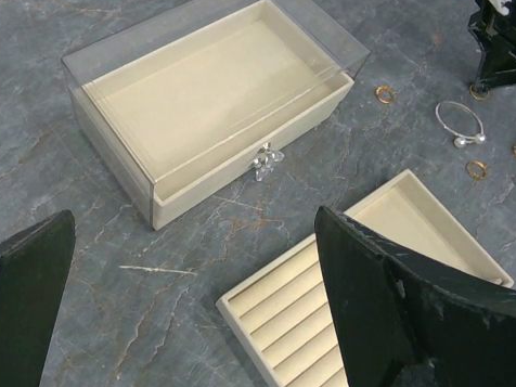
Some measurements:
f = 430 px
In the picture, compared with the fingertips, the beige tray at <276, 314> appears lower.
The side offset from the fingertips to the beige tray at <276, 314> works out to 0.067 m right.
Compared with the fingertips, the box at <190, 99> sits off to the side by 0.005 m left.
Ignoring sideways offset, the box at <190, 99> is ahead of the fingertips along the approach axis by 0.228 m.
